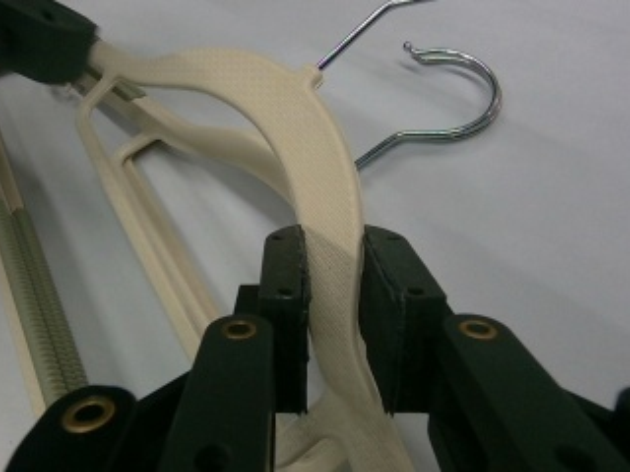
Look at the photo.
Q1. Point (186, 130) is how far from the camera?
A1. 0.187m

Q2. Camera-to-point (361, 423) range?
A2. 0.099m

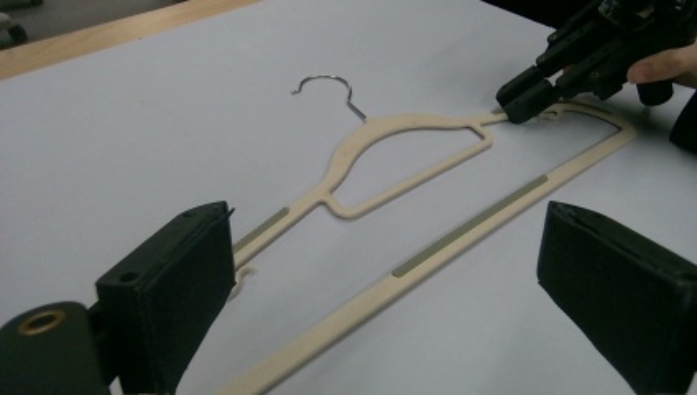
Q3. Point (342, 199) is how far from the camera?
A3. 0.239m

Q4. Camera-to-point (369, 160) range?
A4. 0.265m

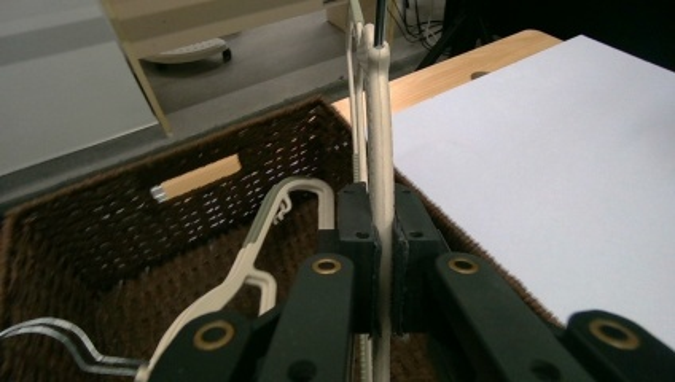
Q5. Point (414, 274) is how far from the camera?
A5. 0.080m

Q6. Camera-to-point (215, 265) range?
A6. 0.338m

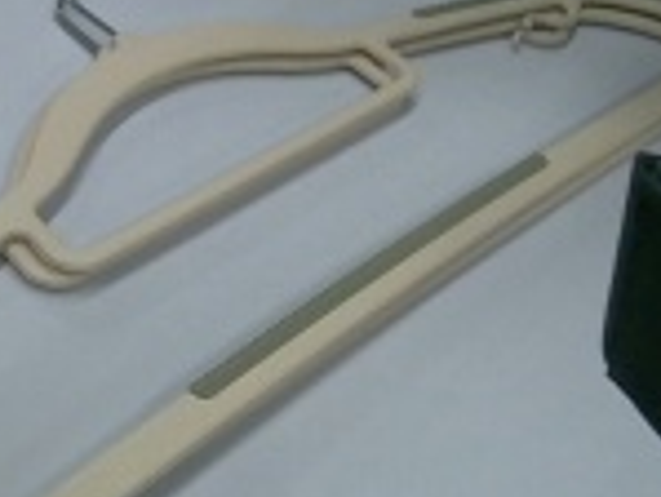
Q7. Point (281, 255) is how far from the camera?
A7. 0.282m

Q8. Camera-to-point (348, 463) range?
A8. 0.244m

